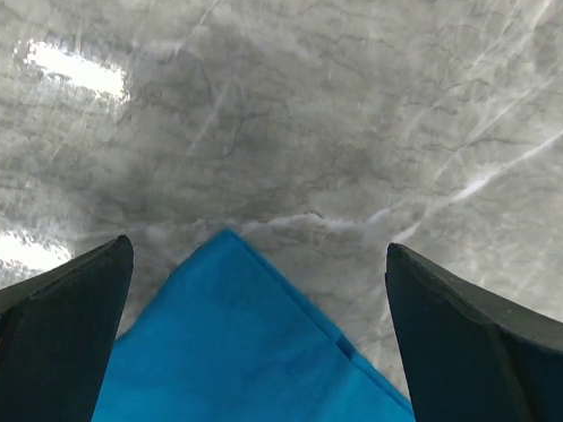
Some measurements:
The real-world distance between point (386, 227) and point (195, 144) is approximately 9cm.
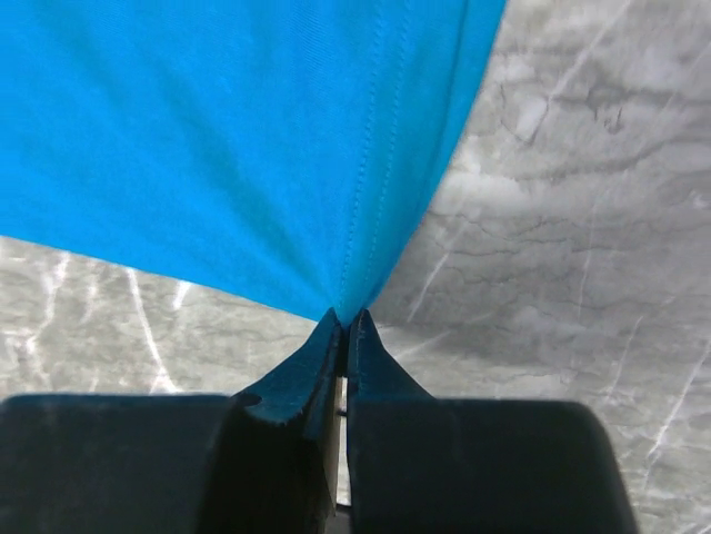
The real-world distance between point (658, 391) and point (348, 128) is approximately 14cm.
